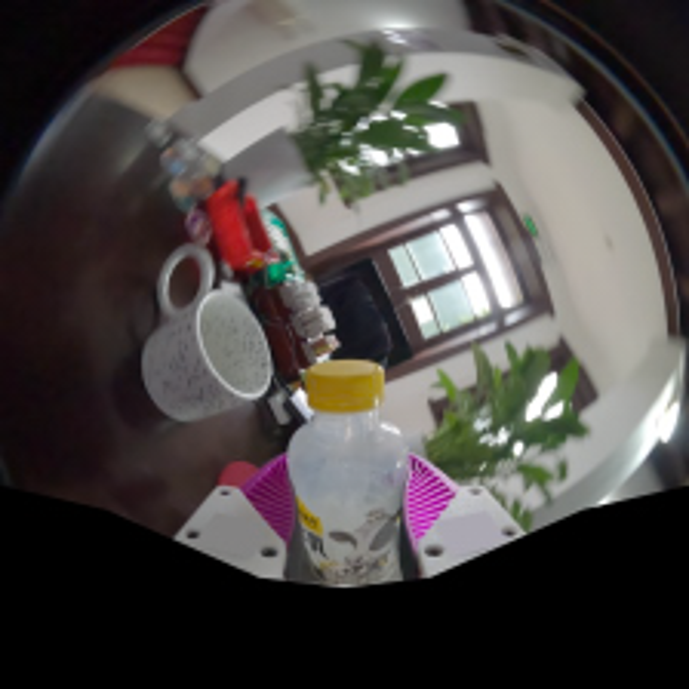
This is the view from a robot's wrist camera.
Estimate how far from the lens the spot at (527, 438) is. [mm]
It's roughly 461 mm from the lens.
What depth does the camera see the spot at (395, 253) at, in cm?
Depth: 340.2 cm.
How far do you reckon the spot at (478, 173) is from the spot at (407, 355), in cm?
Best guess: 315.6 cm.
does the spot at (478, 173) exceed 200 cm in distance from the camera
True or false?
true
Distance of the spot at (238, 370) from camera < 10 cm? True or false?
false
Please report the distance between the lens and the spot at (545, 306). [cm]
Approximately 277.1 cm.
